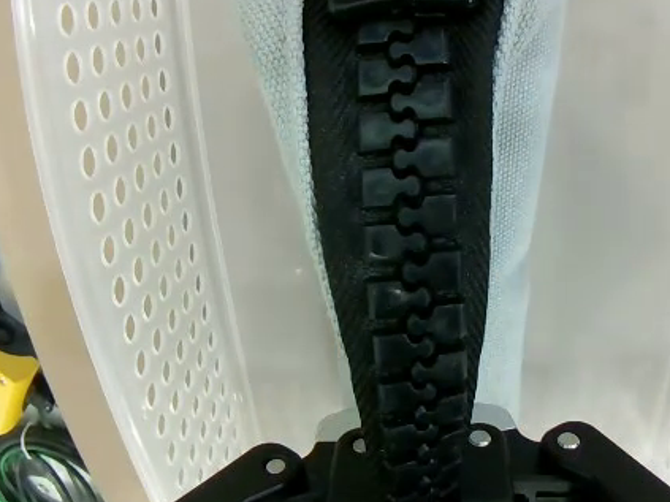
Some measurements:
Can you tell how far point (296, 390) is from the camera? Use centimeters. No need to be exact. about 23 cm
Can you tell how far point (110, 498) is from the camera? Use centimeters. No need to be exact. about 29 cm
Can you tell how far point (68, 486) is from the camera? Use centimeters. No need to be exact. about 47 cm
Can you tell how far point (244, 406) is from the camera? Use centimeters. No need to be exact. about 24 cm
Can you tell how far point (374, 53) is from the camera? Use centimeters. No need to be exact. about 7 cm
